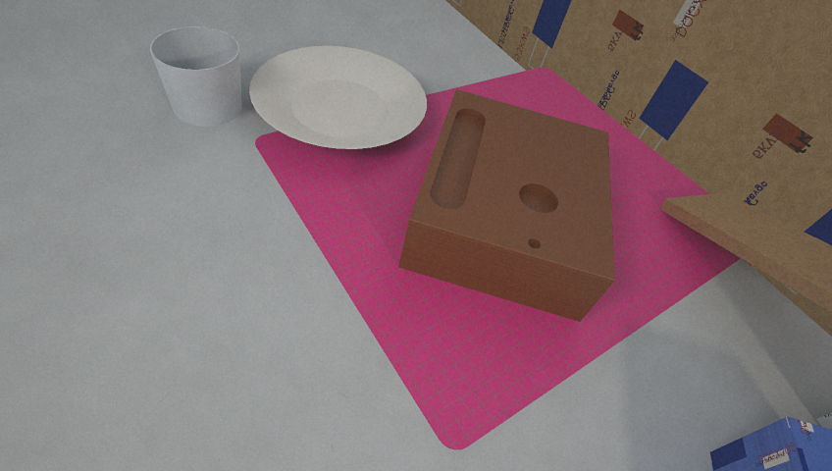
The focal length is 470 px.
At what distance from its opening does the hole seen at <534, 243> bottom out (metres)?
0.004
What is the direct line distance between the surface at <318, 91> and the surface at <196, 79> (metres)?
0.110
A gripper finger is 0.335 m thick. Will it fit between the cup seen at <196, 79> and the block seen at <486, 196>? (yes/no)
no
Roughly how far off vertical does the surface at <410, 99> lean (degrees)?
63
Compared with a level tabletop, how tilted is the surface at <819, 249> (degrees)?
22
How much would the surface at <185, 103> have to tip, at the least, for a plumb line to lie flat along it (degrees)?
5
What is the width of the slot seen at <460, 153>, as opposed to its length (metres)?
0.023
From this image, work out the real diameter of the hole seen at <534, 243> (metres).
0.008
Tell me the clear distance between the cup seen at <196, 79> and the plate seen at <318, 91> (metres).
0.007
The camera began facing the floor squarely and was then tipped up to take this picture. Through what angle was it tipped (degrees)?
41
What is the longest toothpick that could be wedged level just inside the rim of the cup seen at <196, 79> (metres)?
0.061
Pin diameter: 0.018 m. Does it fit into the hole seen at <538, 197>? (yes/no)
yes
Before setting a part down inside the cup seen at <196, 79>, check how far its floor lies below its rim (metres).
0.049
